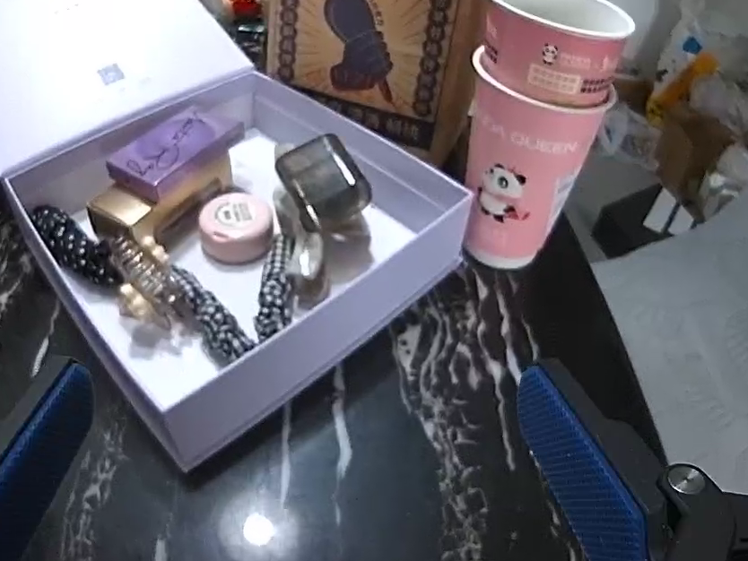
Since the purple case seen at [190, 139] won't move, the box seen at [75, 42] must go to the right in the image to meet it.
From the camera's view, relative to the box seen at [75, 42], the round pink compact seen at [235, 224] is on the right.
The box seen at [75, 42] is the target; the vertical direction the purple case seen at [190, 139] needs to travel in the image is up.
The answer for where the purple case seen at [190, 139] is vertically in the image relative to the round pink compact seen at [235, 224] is up.
